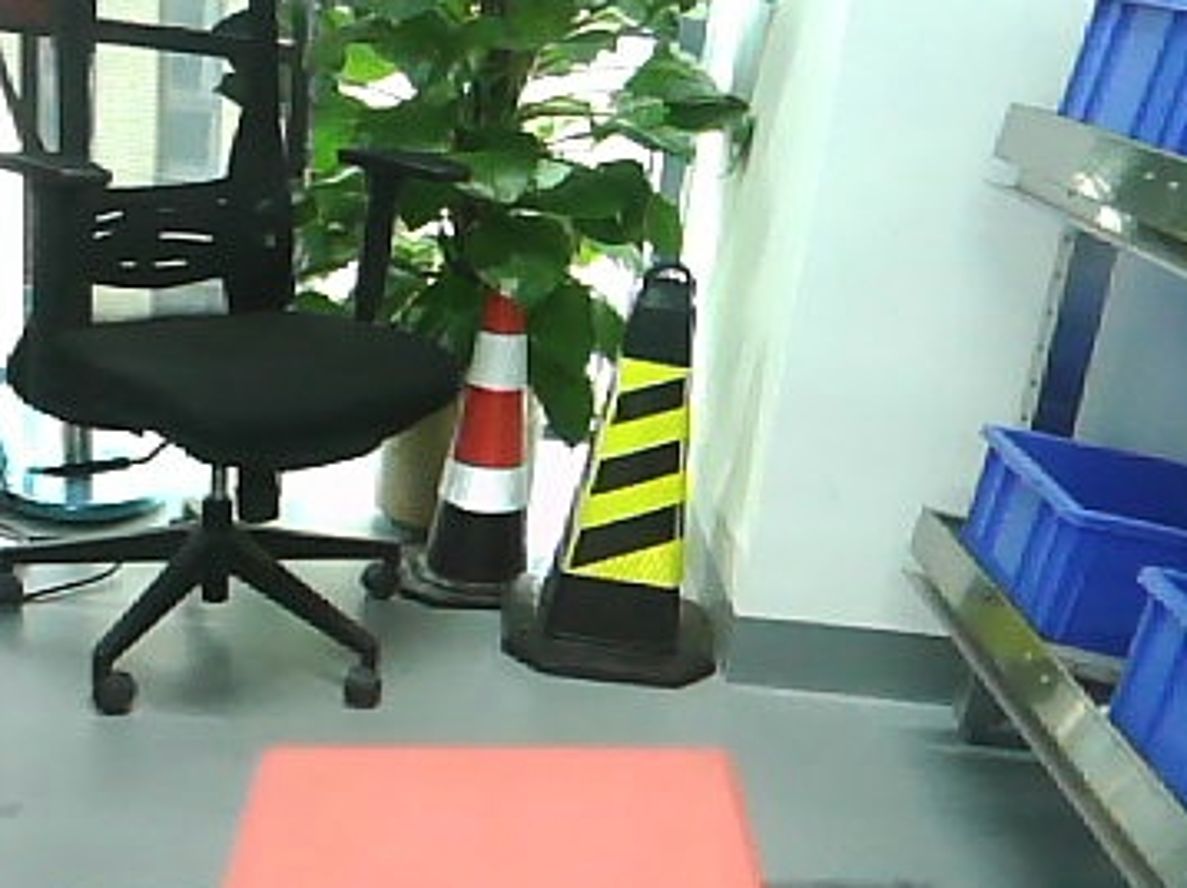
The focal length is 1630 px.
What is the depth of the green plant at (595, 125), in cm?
279.5
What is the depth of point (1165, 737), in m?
1.582
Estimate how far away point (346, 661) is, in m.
2.431
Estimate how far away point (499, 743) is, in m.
2.243
